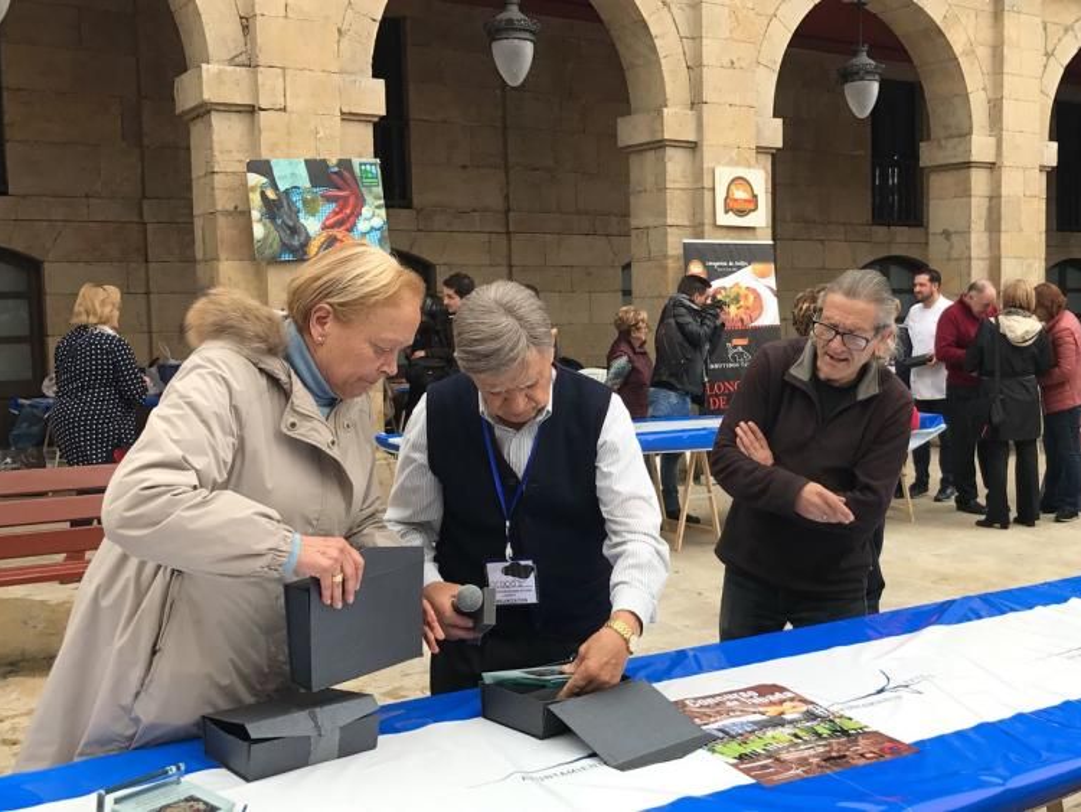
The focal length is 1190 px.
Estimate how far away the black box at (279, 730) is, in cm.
198.8
